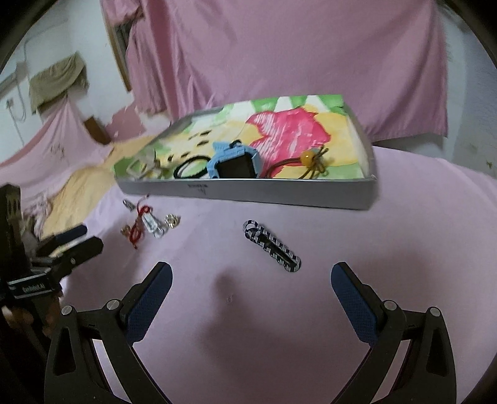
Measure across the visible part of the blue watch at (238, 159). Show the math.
Physical span ≈ 5.1 cm
Edge pixels: (211, 159), (261, 159)
Span in pixels = 261 - 211 = 50 px
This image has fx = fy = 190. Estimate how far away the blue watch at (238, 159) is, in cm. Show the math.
Depth = focal length × physical span / span in pixels = 190 × 5.1 / 50 = 19.4 cm
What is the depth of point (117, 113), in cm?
152.2
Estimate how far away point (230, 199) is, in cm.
19.3
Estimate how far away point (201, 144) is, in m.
0.314
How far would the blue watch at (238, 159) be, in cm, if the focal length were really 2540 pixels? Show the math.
Depth = focal length × physical span / span in pixels = 2540 × 5.1 / 50 = 259.1 cm
